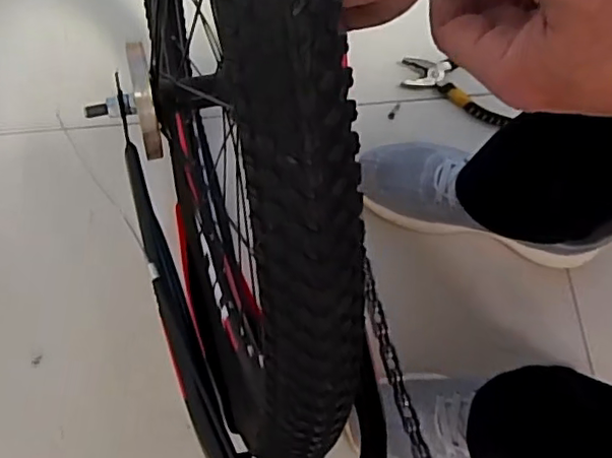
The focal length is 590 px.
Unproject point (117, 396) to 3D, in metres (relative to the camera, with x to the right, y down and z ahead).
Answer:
(-0.243, 0.216, 0.749)

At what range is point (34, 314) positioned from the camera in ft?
2.37

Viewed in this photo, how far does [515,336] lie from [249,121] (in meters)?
0.60

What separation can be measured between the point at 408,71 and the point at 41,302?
55.4 centimetres

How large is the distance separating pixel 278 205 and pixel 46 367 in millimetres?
628

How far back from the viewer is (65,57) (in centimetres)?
73.9

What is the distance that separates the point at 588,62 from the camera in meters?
0.22

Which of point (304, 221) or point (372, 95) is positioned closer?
point (304, 221)

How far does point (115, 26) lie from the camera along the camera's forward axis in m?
0.74

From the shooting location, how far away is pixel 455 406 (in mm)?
619

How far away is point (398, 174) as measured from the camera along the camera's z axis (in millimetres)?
688

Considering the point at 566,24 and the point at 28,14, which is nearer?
the point at 566,24

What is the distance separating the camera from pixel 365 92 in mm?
757

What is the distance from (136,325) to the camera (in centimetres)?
78.5

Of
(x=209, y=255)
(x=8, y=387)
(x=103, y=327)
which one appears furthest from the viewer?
(x=103, y=327)

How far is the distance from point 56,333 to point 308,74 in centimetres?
65.5

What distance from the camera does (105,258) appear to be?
77.5cm

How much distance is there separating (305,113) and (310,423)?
0.631 ft

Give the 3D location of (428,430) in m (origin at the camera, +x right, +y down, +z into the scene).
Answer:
(0.123, 0.206, 0.642)

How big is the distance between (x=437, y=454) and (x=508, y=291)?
20.8 centimetres

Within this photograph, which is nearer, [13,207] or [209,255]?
[209,255]

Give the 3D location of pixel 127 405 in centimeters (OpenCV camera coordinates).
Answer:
(-23.0, 22.7, 74.9)

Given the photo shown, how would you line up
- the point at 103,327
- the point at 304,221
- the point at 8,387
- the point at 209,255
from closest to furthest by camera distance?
the point at 304,221 < the point at 209,255 < the point at 8,387 < the point at 103,327
